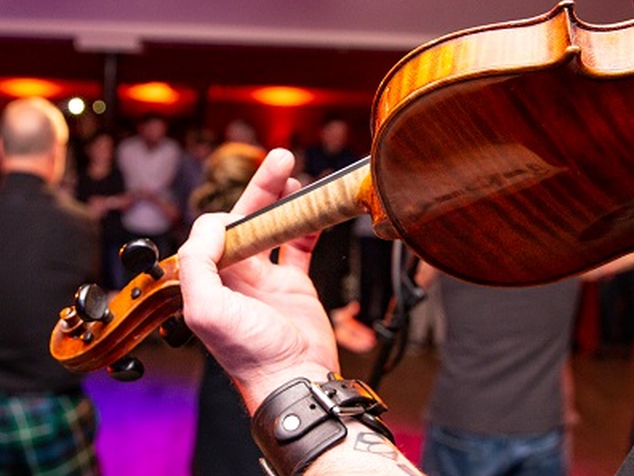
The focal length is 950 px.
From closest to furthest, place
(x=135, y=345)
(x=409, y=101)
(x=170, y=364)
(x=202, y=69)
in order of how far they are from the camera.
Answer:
1. (x=409, y=101)
2. (x=135, y=345)
3. (x=170, y=364)
4. (x=202, y=69)

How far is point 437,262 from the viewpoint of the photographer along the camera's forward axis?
1.05 metres

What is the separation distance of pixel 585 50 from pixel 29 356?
2.63 metres

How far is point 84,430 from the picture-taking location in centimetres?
326

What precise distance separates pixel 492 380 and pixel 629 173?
232 centimetres

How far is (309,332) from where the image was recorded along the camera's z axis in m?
1.06

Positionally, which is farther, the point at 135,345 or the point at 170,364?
the point at 170,364

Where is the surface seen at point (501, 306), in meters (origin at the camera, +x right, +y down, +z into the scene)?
(0.60, 0.22, 3.12)

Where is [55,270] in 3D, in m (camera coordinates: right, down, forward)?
(-0.86, 0.11, 3.11)

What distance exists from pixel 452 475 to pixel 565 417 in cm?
44

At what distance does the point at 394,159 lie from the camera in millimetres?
913

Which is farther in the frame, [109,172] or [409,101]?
[109,172]

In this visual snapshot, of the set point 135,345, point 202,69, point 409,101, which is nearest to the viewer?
point 409,101

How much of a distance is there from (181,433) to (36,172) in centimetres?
270

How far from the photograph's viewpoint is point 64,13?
8239 mm

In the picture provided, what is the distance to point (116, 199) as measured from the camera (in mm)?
8419

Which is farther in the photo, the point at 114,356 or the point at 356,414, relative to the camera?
the point at 114,356

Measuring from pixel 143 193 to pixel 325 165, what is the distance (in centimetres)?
168

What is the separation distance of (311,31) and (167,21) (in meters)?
1.26

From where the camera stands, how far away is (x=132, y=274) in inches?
49.1

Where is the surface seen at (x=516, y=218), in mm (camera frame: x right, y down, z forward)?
(201, -20, 975)

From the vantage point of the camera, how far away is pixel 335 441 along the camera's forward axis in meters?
0.84

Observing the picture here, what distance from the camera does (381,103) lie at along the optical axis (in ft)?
2.91
